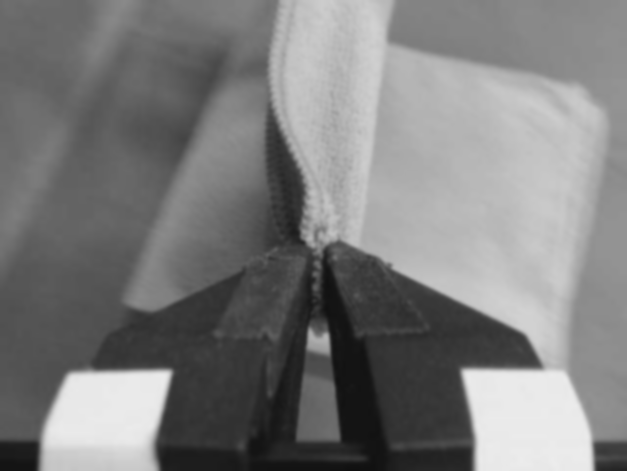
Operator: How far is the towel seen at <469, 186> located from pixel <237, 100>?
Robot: About 108mm.
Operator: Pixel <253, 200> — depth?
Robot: Roughly 255mm from the viewpoint.
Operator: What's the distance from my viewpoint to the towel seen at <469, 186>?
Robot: Estimated at 255mm.
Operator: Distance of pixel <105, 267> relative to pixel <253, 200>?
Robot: Roughly 64mm in a straight line.
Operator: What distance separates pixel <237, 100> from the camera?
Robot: Its depth is about 278mm.
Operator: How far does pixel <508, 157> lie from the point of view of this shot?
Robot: The depth is 261mm.
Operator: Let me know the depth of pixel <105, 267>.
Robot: 247mm, roughly.
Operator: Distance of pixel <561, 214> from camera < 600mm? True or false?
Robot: true
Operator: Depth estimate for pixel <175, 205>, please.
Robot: The depth is 258mm.
